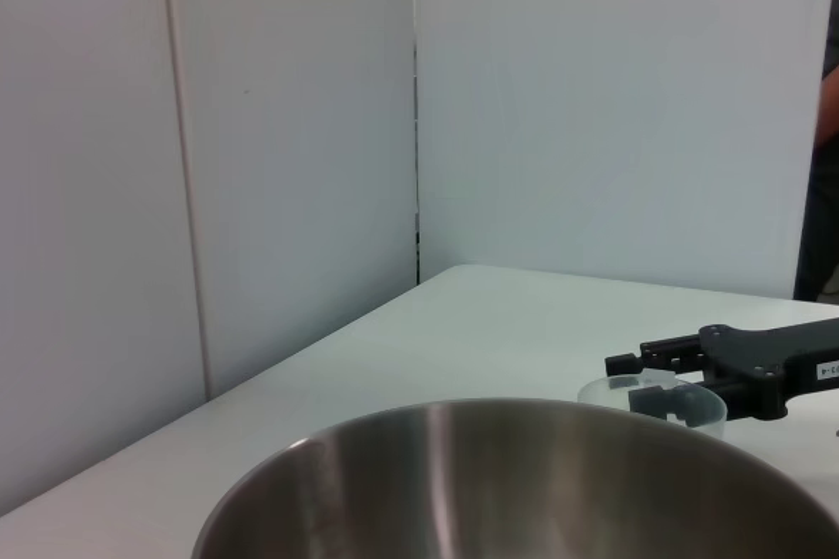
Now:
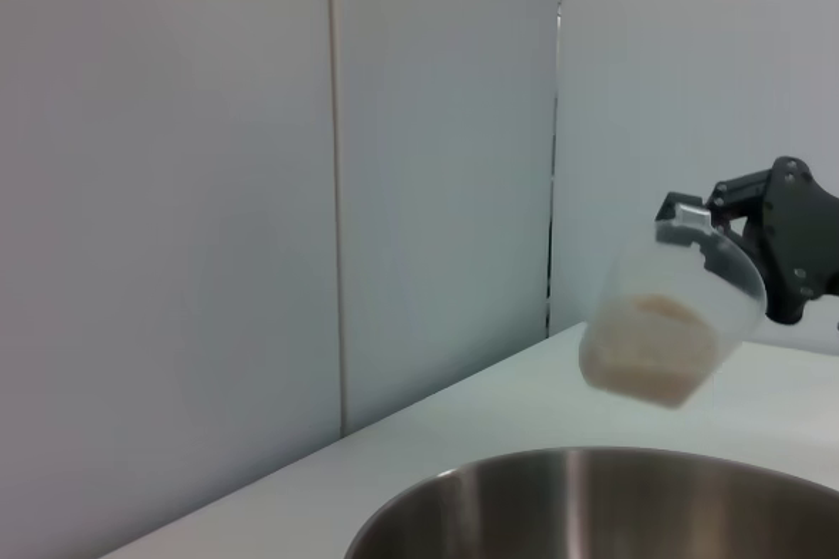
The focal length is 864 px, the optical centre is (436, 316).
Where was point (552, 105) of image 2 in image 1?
[409, 45]
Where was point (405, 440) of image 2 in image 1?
[273, 400]
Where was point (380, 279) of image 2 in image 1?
[236, 234]
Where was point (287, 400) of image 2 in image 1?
[141, 368]
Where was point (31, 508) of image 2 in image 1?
out of view
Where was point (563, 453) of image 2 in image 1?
[426, 409]
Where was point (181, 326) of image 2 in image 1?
[10, 298]
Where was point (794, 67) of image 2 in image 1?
[643, 3]
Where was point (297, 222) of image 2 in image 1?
[137, 178]
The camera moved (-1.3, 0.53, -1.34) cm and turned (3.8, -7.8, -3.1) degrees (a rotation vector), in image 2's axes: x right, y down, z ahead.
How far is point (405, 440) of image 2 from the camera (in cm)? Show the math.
Match in image 1: (273, 400)
Lens distortion: small
Corrected for the turn = (273, 400) rotated by (-3.8, 7.8, 3.1) degrees = (386, 451)
Disparity in x = 386 - 405 = -19 px
Pixels from centre = 386 - 436 = -50 px
Depth = (focal length × move right - pixels from centre × move ahead) / disparity = (864 × (-1.3) - (-50) × (-1.34)) / (-19) = (-1123.2 - 67) / (-19) = -1190.2 / (-19) = 62.6 cm
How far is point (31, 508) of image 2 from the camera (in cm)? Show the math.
Match in image 1: out of view, so can't triangulate
Estimated depth ≈ 45.0 cm
